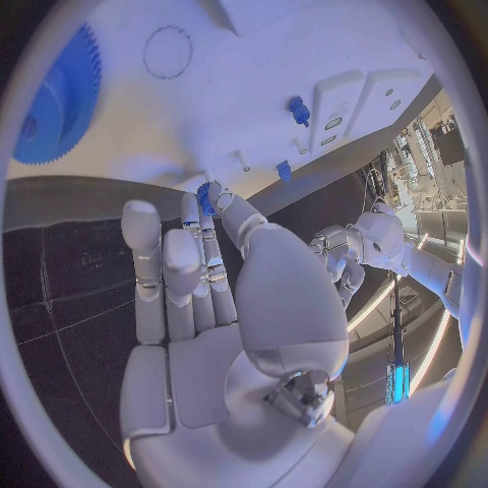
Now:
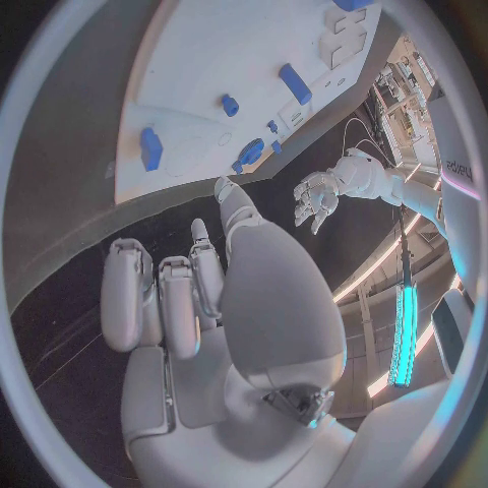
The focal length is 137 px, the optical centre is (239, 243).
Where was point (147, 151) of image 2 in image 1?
moved
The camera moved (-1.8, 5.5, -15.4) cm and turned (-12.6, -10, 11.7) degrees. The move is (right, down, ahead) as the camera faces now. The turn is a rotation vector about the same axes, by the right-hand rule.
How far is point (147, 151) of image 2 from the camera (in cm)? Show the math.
In image 1: it moved, so can't triangulate
Depth by eye ≈ 8.4 cm
